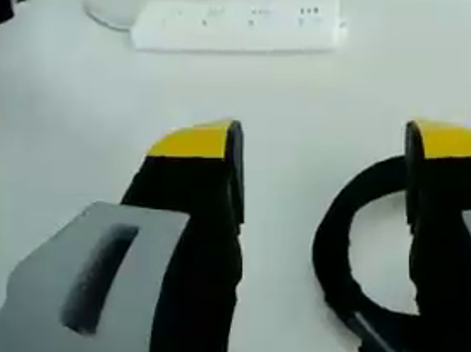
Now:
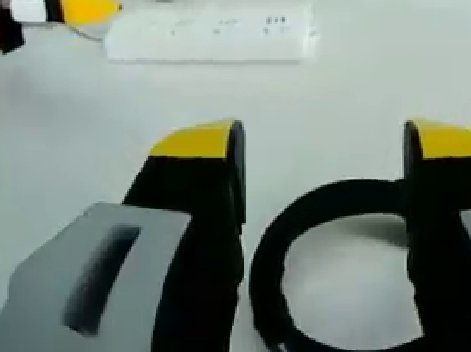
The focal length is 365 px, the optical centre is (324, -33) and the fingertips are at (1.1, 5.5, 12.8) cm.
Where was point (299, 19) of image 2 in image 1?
[331, 10]
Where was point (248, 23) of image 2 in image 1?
[281, 13]
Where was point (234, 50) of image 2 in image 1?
[267, 40]
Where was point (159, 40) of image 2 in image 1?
[188, 30]
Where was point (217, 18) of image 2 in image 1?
[248, 8]
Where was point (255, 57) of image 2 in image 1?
[288, 47]
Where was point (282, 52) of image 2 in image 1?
[315, 41]
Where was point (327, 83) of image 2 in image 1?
[358, 72]
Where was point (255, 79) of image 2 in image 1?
[286, 69]
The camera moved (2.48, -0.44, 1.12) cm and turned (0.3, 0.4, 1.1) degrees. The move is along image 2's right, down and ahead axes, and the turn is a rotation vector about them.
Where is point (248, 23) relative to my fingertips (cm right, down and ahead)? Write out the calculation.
In image 1: (281, 13)
Lens distortion: small
Without the rotation = (281, 13) rotated by (-0.3, -0.4, -1.1) degrees = (279, 16)
Disparity in x = 279 - 248 = 31 px
Pixels from centre = 279 - 324 = -45 px
Depth = (focal length · move right - pixels from centre · move ahead) / disparity = (365 · 2.48 - (-45) · 1.12) / 31 = (905.2 - (-50.4)) / 31 = 955.6 / 31 = 30.8 cm
Right of the camera ≈ -6.6 cm
Down from the camera ≈ 4.8 cm
From the fingertips = (right, down, depth) - fingertips = (-6.6, 4.8, 30.8) - (1.1, 5.5, 12.8) = (-7.7, -0.7, 18.0) cm
Would the fingertips close on that exact spot? no
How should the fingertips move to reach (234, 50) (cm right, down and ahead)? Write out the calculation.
In image 1: (267, 40)
Lens distortion: small
Without the rotation = (267, 40) rotated by (-0.3, -0.4, -1.1) degrees = (266, 43)
Disparity in x = 266 - 234 = 32 px
Pixels from centre = 266 - 324 = -58 px
Depth = (focal length · move right - pixels from centre · move ahead) / disparity = (365 · 2.48 - (-58) · 1.12) / 32 = (905.2 - (-64.96)) / 32 = 970.16 / 32 = 30.3 cm
Right of the camera ≈ -7.8 cm
Down from the camera ≈ 7.2 cm
From the fingertips = (right, down, depth) - fingertips = (-7.8, 7.2, 30.3) - (1.1, 5.5, 12.8) = (-8.9, 1.7, 17.5) cm
Would the fingertips close on that exact spot? no
